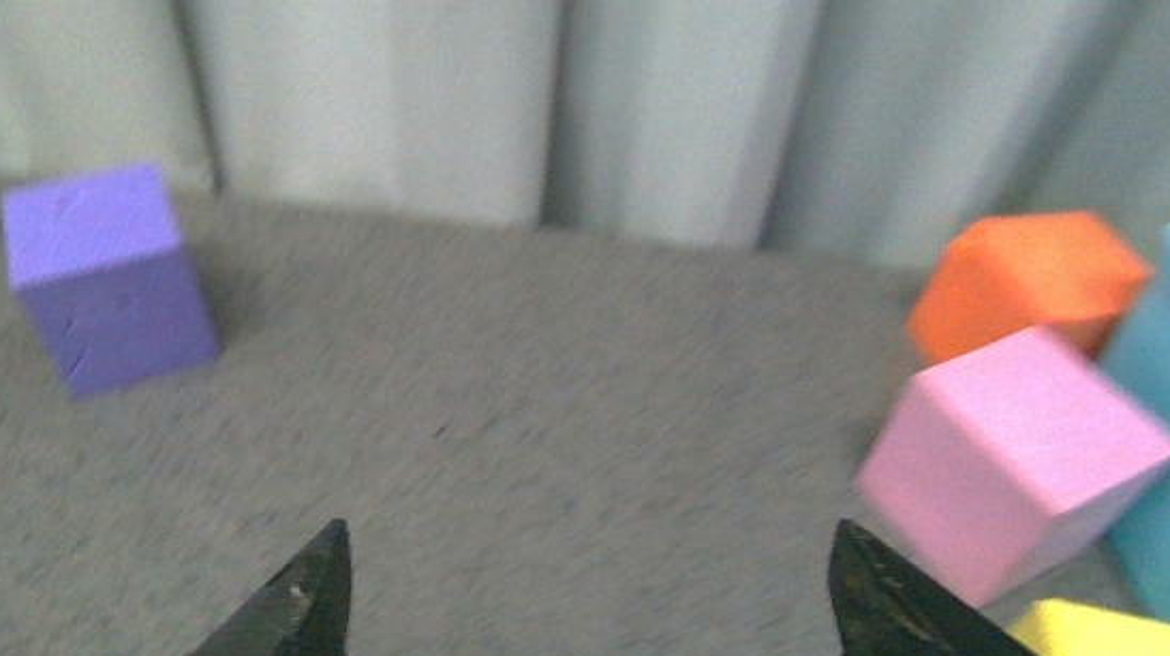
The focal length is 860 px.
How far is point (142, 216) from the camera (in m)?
0.321
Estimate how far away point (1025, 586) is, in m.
0.291
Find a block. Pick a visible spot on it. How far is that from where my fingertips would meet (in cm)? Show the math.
Where the fingertips would meet: at (572, 543), depth ~ 10.0 cm
Block: at (99, 261), depth ~ 30.4 cm
Forward = object depth - fingertip depth = 30.4 - 10.0 = 20.4 cm
Right of the fingertips ~ -15.3 cm
Down from the fingertips ~ -5.5 cm
Distance = sqrt(forward**2 + right**2 + down**2) = sqrt(20.4**2 + (-15.3)**2 + (-5.5)**2) = 26.1 cm
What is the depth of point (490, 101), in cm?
37.9
